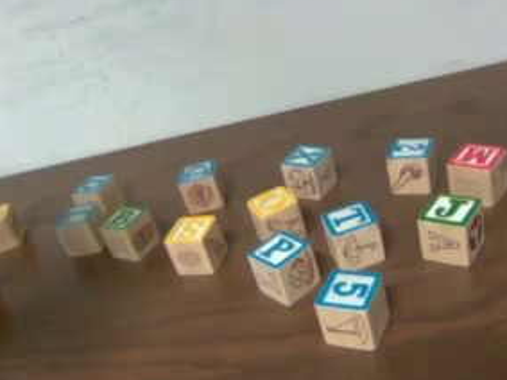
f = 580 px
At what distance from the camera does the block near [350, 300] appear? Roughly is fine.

about 0.30 meters

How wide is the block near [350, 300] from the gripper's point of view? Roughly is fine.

about 0.04 meters

